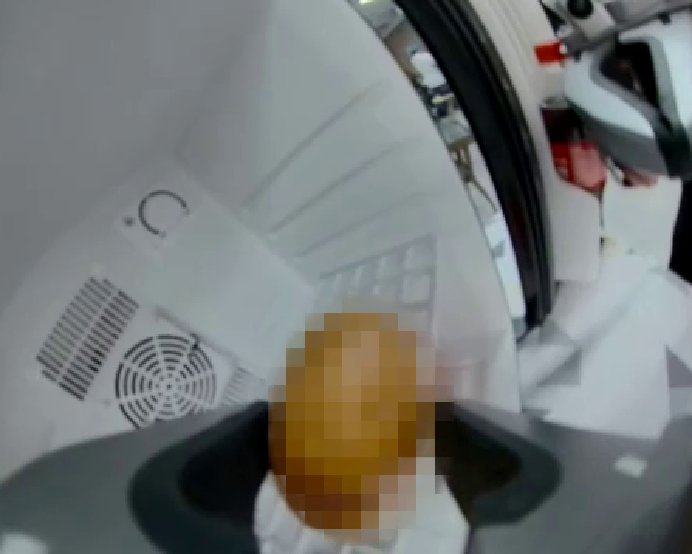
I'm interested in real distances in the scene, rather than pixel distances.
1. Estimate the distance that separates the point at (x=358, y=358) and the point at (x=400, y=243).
14.8 cm.
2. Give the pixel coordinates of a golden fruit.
(x=352, y=417)
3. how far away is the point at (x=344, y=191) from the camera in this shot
18.3 cm.
